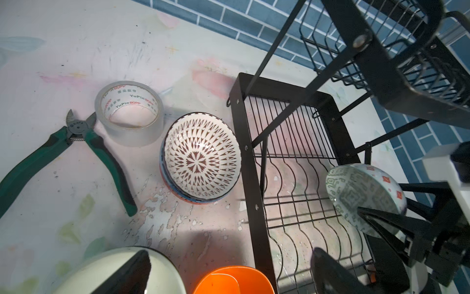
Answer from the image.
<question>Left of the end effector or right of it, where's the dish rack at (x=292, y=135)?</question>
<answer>right</answer>
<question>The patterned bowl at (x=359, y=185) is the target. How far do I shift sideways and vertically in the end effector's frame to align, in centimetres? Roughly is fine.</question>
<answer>right: 21 cm, down: 6 cm</answer>
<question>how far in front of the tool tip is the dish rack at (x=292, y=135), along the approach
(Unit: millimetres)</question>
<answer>~346 mm</answer>
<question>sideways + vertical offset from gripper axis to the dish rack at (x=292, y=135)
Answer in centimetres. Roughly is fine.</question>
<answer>right: 17 cm, down: 5 cm</answer>
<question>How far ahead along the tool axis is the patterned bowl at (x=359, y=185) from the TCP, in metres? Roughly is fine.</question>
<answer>~0.15 m</answer>
